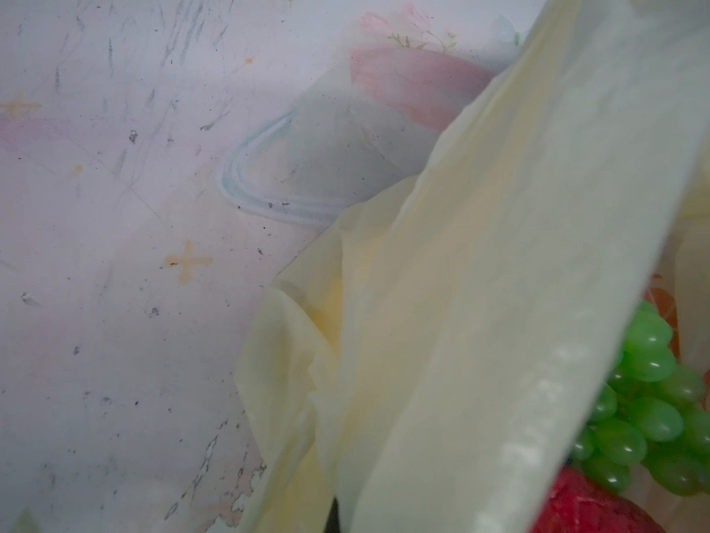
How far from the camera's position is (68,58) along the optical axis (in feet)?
0.641

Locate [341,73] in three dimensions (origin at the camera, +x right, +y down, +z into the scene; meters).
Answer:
(-0.009, -0.129, 0.219)

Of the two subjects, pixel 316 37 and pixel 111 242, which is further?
pixel 316 37

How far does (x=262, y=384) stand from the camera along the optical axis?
0.152 m

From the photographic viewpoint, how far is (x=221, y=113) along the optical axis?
7.78 inches

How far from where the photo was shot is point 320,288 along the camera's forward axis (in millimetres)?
170

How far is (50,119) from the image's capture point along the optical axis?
0.596 ft

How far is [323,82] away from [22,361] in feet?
0.732

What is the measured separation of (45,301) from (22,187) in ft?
0.209

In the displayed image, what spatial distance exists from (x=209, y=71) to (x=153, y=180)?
8.2cm

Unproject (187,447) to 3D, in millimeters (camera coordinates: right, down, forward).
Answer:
(-79, 80, 141)

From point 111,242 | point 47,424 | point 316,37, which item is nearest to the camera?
point 47,424

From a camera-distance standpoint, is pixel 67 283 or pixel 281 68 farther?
pixel 281 68

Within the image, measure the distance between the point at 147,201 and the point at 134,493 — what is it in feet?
0.448

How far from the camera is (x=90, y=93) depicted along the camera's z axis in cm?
19.0

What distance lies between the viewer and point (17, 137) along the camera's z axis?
0.176 meters

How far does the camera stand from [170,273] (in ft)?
0.537
